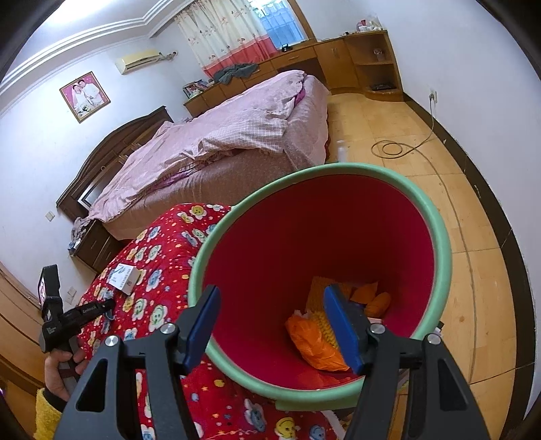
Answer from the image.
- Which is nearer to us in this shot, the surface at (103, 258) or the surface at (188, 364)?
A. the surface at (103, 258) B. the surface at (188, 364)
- B
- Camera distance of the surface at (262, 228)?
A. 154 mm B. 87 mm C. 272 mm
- C
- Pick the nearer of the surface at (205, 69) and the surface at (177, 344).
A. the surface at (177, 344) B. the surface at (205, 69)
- A
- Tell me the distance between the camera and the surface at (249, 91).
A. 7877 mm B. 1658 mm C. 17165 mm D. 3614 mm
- B
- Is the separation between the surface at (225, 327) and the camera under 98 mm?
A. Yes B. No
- B
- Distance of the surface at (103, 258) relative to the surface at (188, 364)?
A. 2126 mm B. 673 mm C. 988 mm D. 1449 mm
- A
